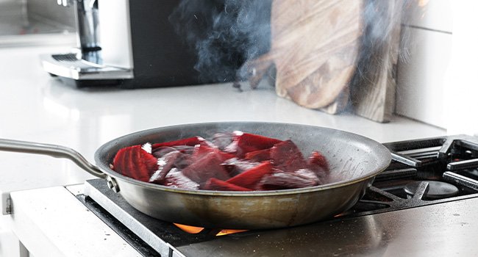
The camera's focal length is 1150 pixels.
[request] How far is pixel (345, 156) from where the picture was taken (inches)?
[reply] approx. 49.2 inches
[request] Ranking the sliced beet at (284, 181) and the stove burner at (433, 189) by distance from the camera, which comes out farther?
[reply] the stove burner
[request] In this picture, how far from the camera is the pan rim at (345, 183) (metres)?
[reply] approx. 1.076 metres
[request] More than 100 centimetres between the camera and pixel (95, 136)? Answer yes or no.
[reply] yes
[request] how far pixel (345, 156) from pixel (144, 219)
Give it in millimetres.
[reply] approx. 244 millimetres
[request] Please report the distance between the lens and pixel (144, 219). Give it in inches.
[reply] approx. 44.9 inches
